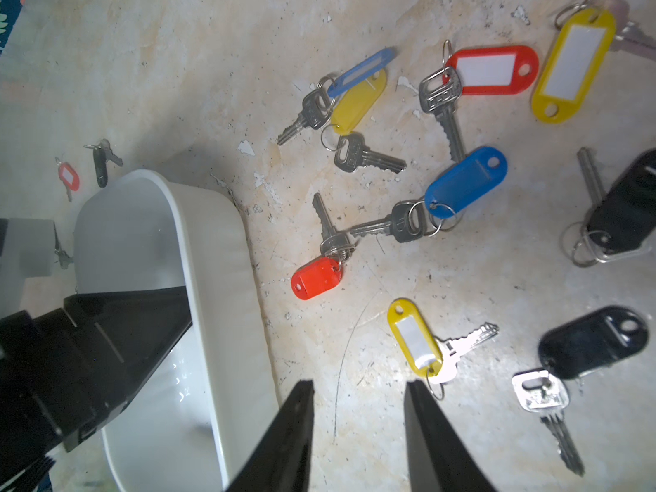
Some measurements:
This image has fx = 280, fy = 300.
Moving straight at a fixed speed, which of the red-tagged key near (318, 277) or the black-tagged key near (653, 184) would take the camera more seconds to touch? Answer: the red-tagged key
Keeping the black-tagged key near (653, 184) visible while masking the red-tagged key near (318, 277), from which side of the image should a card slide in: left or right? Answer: left
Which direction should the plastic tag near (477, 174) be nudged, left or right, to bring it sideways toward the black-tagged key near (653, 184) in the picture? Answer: right
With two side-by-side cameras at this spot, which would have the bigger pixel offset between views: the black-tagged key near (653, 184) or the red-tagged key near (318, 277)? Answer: the black-tagged key
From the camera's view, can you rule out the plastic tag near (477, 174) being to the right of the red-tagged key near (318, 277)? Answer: no
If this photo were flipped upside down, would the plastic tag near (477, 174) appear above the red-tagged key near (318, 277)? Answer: no
